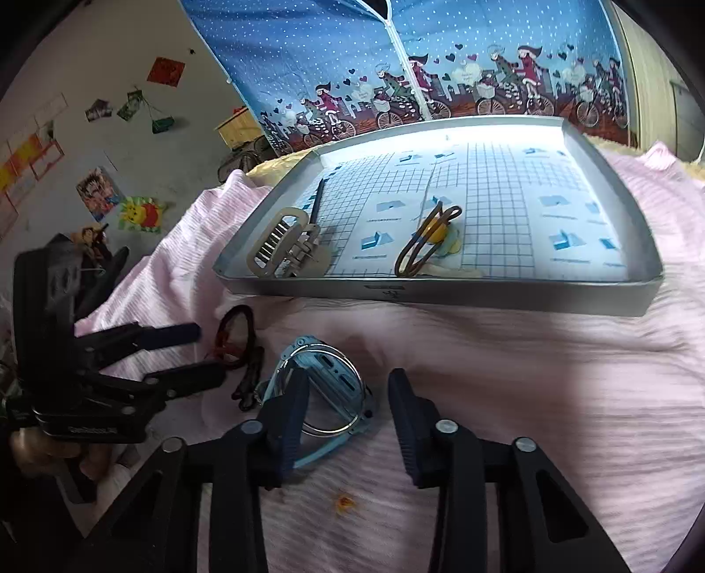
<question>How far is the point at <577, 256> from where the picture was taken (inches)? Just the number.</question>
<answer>4.9</answer>
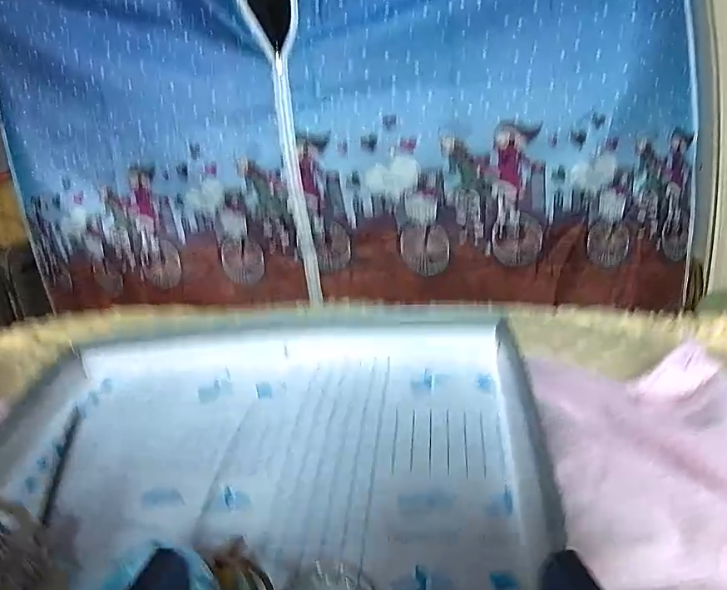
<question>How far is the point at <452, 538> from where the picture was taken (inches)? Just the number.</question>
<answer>8.2</answer>
